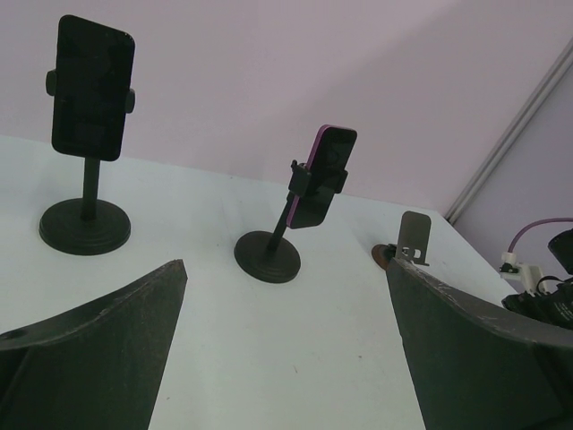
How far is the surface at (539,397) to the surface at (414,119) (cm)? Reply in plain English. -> Measured in 3D, the distance from the surface at (539,397) to the surface at (414,119) is 83.8 cm.
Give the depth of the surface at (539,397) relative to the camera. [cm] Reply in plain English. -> The distance between the lens and the surface at (539,397) is 6.0 cm.
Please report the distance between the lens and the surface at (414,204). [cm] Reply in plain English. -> The surface at (414,204) appears at a camera distance of 99.7 cm.
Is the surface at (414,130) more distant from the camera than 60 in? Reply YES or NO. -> NO
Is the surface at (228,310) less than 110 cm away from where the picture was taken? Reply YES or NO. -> YES
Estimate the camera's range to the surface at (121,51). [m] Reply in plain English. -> The surface at (121,51) appears at a camera distance of 0.371 m.
